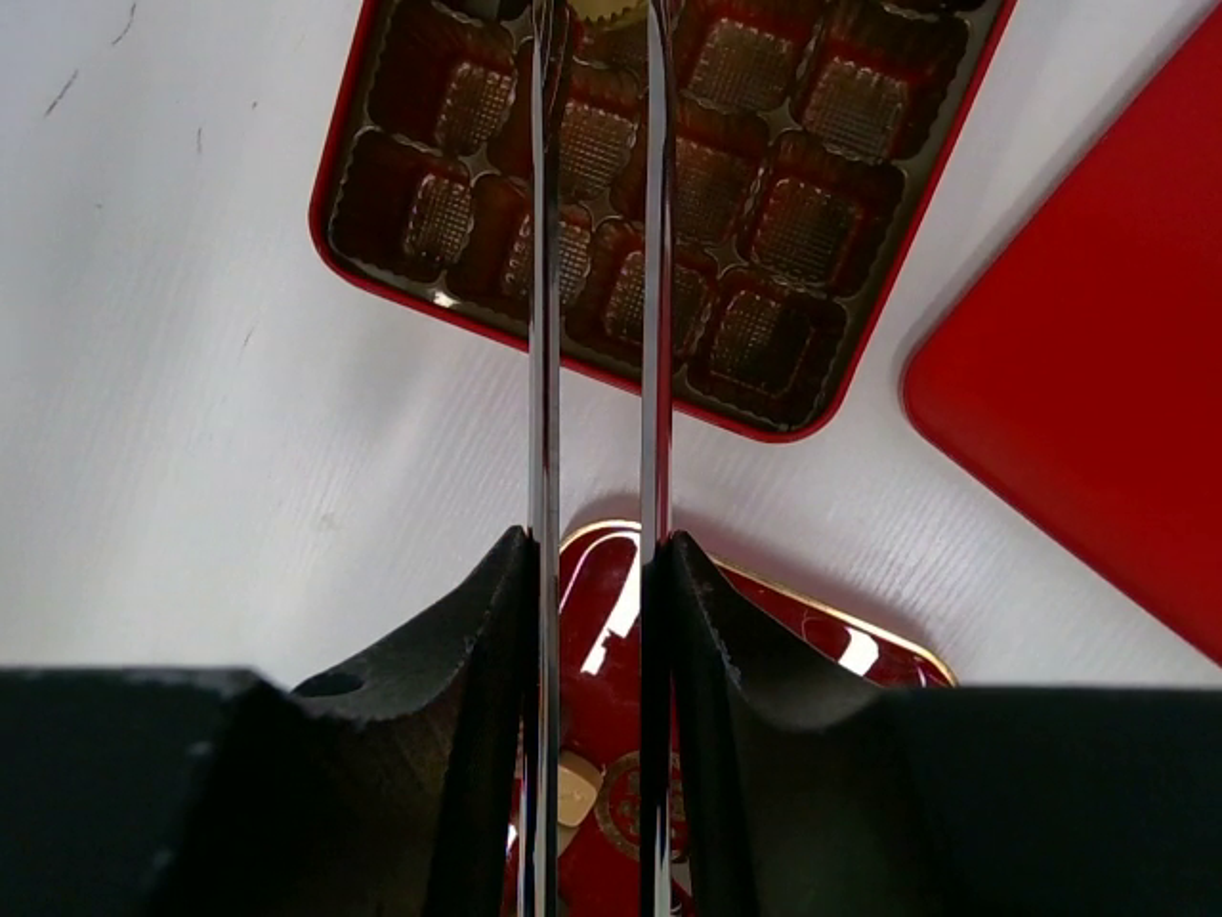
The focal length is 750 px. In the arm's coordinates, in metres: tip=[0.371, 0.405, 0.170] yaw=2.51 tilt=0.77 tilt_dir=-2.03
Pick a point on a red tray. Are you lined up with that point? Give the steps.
Red tray: at (1066, 383)
Going straight down, the gripper lands at: (668, 459)
Gap right in the image ≈ 0.144 m
Gap up in the image ≈ 0.032 m
Image right, in the arm's axes = (cos(yaw), sin(yaw)) = (cos(2.51), sin(2.51)) = (-0.807, 0.590)
Image up, in the arm's axes = (-sin(yaw), cos(yaw)) = (-0.590, -0.807)
Move = gap right · image right + gap up · image up = 0.144 · (-0.807, 0.590) + 0.032 · (-0.590, -0.807) = (-0.135, 0.059) m
Target = tip + move = (0.371, 0.405) + (-0.135, 0.059) = (0.236, 0.464) m
Length of the move = √((-0.135)² + 0.059²) = 0.147 m
Lined up (within 0.02 m)? 0.147 ≥ 0.02, so no
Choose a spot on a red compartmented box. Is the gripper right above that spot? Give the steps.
Red compartmented box: at (821, 106)
Going straight down, the gripper lands at: (668, 459)
Gap right in the image ≈ 0.053 m
Gap up in the image ≈ 0.127 m
Image right, in the arm's axes = (cos(yaw), sin(yaw)) = (cos(2.51), sin(2.51)) = (-0.807, 0.590)
Image up, in the arm's axes = (-sin(yaw), cos(yaw)) = (-0.590, -0.807)
Move = gap right · image right + gap up · image up = 0.053 · (-0.807, 0.590) + 0.127 · (-0.590, -0.807) = (-0.118, -0.071) m
Target = tip + move = (0.371, 0.405) + (-0.118, -0.071) = (0.253, 0.334) m
Length of the move = √((-0.118)² + (-0.071)²) = 0.138 m
Lined up (within 0.02 m)? 0.138 ≥ 0.02, so no
